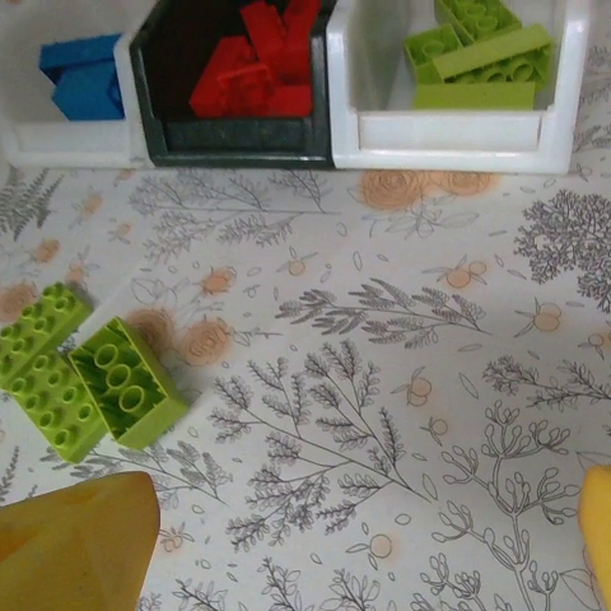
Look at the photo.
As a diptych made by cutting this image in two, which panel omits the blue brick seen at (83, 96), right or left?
Right.
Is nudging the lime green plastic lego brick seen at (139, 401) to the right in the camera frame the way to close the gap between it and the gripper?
Yes.
